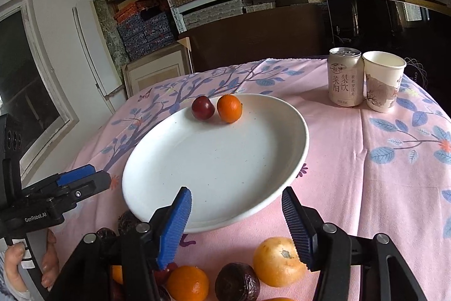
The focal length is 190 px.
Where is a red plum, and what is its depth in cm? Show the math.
Pixel: (203, 107)
Edge pixels: (195, 99), (209, 118)
Size in the image = √((209 - 195)² + (118 - 99)²) = 24 px
Physical size ≈ 4.2 cm
Distance = focal length · physical size / size in the image = 190 · 4.2 / 24 = 33.2 cm
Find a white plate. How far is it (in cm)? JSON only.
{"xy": [214, 166], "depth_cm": 25.2}
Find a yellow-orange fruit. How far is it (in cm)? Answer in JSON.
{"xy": [278, 261], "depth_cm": 11.7}
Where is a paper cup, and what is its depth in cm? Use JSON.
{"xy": [382, 81], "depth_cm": 21.1}
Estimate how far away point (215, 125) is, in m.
0.326
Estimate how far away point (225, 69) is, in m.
0.571
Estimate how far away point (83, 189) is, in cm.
12.5
